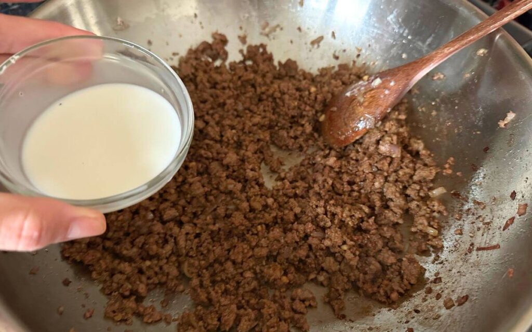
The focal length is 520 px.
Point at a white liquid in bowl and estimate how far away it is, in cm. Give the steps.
Location: (101, 141)
Endpoints: (23, 165), (178, 118)
Size in pixels = sqrt((178 - 23)**2 + (165 - 118)**2) = 162 px
Actual size ~ 6.1 cm
Depth = focal length * actual size / size in pixels = 520 * 6.1 / 162 = 19.6 cm
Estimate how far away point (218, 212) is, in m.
0.227
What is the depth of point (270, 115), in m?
0.258
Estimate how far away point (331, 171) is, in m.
0.244
